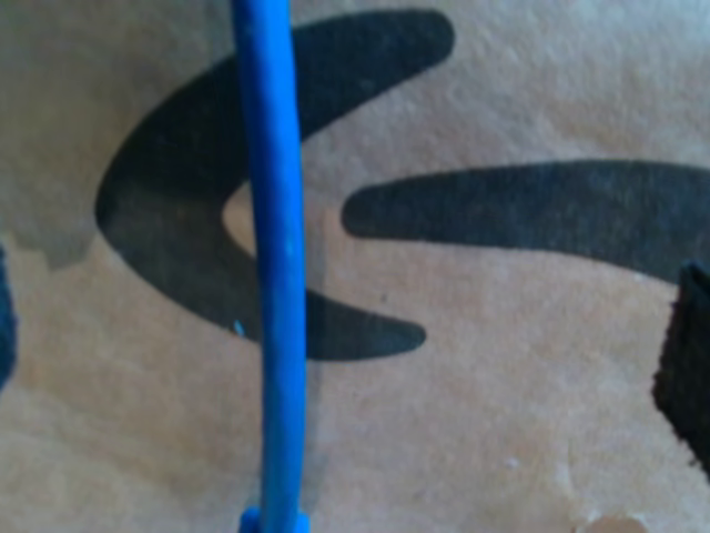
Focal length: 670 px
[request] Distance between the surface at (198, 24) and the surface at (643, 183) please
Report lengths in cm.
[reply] 6.5 cm
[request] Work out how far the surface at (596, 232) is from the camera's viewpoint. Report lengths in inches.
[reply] 4.0 in
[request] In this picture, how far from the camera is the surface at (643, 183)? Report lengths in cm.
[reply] 9.8 cm
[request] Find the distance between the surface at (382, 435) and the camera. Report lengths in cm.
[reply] 11.3 cm
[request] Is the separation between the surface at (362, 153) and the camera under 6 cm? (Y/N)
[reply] N
